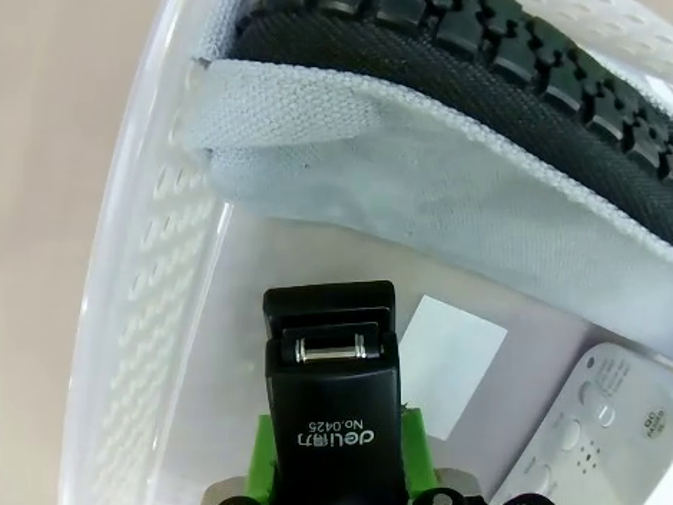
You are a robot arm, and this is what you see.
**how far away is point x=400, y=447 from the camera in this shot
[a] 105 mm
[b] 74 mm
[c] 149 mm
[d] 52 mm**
a

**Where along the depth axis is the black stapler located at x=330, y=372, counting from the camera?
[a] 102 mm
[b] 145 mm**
a

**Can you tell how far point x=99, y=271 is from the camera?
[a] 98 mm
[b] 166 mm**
a

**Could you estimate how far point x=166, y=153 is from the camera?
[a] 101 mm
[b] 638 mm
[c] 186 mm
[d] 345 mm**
a

